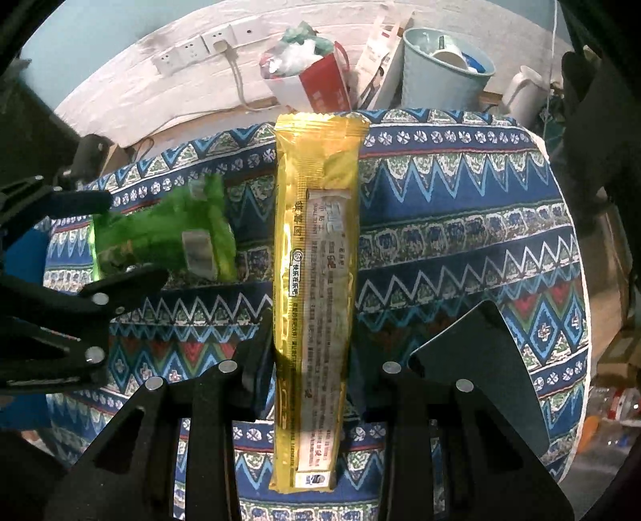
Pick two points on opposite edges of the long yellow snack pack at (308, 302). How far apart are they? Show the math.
Physical size ≈ 3.1 cm
Edges: (273, 301), (353, 305)
Size in the image = sqrt((353 - 273)^2 + (305 - 301)^2) = 80 px
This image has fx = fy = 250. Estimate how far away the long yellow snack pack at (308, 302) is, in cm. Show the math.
Distance from the camera = focal length * physical size / size in the image = 250 * 3.1 / 80 = 9.7 cm
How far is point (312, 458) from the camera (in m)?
0.099
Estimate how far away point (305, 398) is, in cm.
9.6
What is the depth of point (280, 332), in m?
0.094
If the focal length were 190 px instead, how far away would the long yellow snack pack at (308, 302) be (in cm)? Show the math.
Distance from the camera = focal length * physical size / size in the image = 190 * 3.1 / 80 = 7.4 cm
